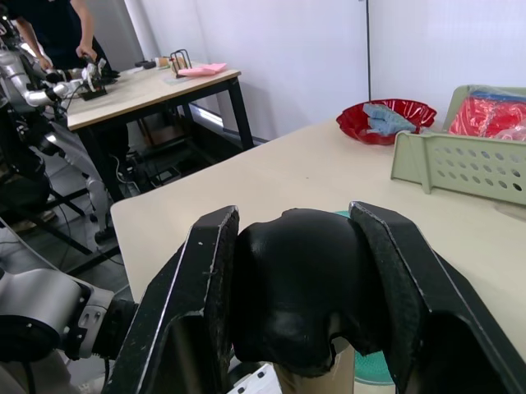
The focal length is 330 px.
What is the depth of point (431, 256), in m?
0.07
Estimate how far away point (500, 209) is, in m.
0.50
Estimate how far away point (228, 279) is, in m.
0.08
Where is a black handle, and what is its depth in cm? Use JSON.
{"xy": [300, 283], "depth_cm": 7.0}
